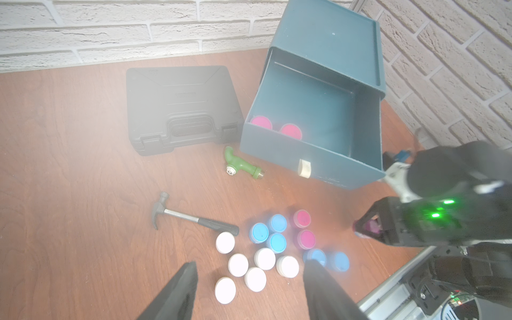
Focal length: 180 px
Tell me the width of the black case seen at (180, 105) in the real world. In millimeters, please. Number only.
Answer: 228
